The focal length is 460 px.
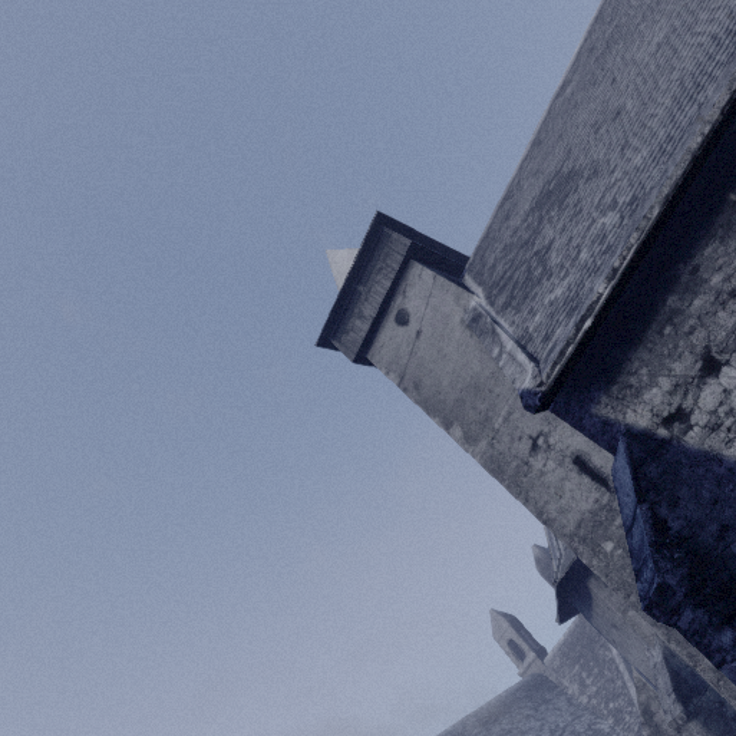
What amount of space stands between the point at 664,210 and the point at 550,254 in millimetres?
2858

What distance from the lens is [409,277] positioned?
40.4ft

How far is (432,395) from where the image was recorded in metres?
11.2

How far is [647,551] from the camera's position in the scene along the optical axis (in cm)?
454

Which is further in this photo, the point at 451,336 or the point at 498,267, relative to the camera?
the point at 451,336

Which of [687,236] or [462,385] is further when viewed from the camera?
[462,385]

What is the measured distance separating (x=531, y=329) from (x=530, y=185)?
191 inches

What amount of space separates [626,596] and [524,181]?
899 cm

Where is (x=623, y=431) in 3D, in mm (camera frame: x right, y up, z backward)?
(3189, -759, -5651)

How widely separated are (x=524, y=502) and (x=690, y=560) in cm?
480

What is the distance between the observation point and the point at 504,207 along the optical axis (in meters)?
11.8

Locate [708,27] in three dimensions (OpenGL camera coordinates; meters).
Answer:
(4.65, 4.62, -5.99)

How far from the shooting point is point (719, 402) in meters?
4.97

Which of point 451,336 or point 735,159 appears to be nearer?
point 735,159

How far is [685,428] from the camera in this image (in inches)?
204

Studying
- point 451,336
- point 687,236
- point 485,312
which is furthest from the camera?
point 451,336

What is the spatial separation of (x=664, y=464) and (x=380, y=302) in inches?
342

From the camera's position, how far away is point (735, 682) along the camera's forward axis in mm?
4129

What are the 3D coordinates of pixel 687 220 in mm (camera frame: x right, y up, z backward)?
(3853, 1774, -5362)

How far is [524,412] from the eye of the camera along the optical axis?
9.30 meters

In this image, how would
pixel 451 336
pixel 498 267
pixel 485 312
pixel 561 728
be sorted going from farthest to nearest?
pixel 561 728 > pixel 451 336 > pixel 498 267 > pixel 485 312

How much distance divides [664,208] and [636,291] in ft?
3.50

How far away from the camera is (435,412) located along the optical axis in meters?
11.1
